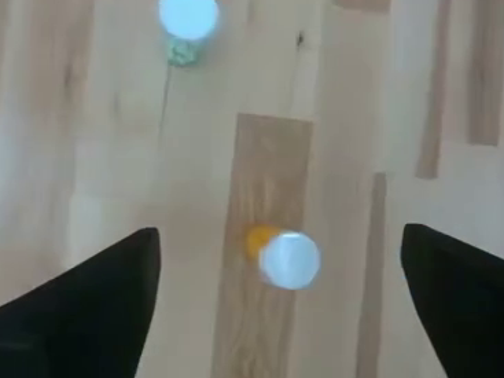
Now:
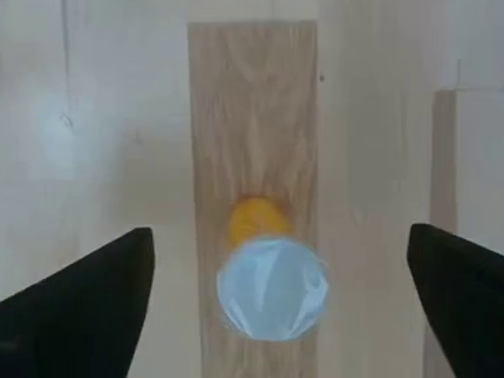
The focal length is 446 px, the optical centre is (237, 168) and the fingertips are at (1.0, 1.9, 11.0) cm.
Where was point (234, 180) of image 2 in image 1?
[253, 212]
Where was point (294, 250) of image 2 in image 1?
[308, 241]
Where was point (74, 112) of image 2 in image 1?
[158, 161]
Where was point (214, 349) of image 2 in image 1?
[224, 324]
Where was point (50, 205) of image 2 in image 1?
[131, 216]
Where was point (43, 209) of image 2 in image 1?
[126, 218]
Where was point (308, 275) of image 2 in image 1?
[314, 255]
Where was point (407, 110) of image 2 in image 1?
[358, 182]
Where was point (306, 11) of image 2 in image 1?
[308, 116]
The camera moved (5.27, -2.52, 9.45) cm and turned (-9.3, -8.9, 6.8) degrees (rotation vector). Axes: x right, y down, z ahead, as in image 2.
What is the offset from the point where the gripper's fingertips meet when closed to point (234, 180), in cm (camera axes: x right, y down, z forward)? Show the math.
In image 1: (253, 212)
Lens distortion: small
Corrected for the turn = (253, 212) rotated by (9.3, 8.9, -6.8) degrees = (324, 133)
Disparity in x = 324 - 234 = 90 px
Pixels from centre = 324 - 237 = 87 px
Depth = (focal length · move right - pixels from centre · move ahead) / disparity = (446 · 5.27 - 87 · 9.45) / 90 = (2350.42 - 822.15) / 90 = 1528.27 / 90 = 17.0 cm
Right of the camera = (x - centre x) · depth / focal length = (234 - 237) · 17.0 / 446 = -0.1 cm
Down from the camera = (y - centre y) · depth / focal length = (180 - 168) · 17.0 / 446 = 0.5 cm
Offset = (right, down, depth) - fingertips = (-0.1, 0.5, 17.0) - (1.0, 1.9, 11.0) = (-1.1, -1.4, 6.0) cm
Is that point where the fingertips would close? no
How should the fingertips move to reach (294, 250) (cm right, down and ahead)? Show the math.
In image 1: (308, 241)
Lens distortion: small
Corrected for the turn = (308, 241) rotated by (9.3, 8.9, -6.8) degrees = (384, 156)
Disparity in y = 156 - 250 = -94 px
Pixels from centre = 156 - 168 = -12 px
Depth = (focal length · move down - pixels from centre · move ahead) / disparity = (446 · (-2.52) - (-12) · 9.45) / (-94) = (-1123.92 - (-113.4)) / (-94) = -1010.52 / (-94) = 10.8 cm
Right of the camera = (x - centre x) · depth / focal length = (294 - 237) · 10.8 / 446 = 1.4 cm
Down from the camera = (y - centre y) · depth / focal length = (250 - 168) · 10.8 / 446 = 2.0 cm
Offset = (right, down, depth) - fingertips = (1.4, 2.0, 10.8) - (1.0, 1.9, 11.0) = (0.4, 0.1, -0.2) cm
Is that point where the fingertips would close? yes
